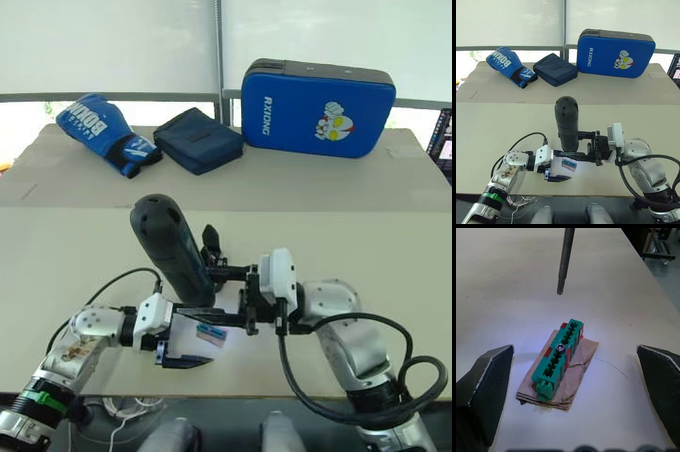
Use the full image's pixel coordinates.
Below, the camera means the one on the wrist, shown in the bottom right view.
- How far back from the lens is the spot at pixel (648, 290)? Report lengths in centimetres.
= 17.1
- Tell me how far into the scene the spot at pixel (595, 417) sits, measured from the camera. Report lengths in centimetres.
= 8.9
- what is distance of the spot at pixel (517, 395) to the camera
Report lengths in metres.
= 0.093
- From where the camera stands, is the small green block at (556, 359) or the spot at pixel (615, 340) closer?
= small green block at (556, 359)
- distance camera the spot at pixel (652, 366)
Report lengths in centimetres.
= 8.6
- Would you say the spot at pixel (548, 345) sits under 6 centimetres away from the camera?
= No
